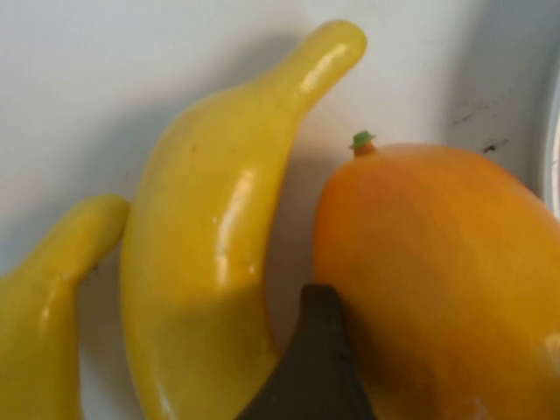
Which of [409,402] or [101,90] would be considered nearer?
[409,402]

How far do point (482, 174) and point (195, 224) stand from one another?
0.058 metres

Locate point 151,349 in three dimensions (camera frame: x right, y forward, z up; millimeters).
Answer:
(-25, 108, -26)

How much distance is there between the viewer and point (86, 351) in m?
0.149

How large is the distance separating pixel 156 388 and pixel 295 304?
0.054 meters

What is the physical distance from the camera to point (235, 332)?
0.362 feet

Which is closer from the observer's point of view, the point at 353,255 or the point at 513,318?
the point at 513,318

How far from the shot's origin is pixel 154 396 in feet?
0.353

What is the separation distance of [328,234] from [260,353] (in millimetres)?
30

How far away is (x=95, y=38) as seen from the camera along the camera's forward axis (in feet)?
0.466

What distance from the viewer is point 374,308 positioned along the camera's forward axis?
9.8cm

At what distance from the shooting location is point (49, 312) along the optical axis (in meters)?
0.116

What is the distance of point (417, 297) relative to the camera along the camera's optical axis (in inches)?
3.63

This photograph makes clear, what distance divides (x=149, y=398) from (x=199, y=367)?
1.2 cm

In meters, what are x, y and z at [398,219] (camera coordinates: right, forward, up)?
(0.023, 0.101, 0.001)

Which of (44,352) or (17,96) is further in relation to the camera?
(17,96)

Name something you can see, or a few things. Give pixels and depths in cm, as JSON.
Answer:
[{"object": "mango", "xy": [437, 263], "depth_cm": 9.3}]

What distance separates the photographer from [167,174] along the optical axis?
0.372 ft
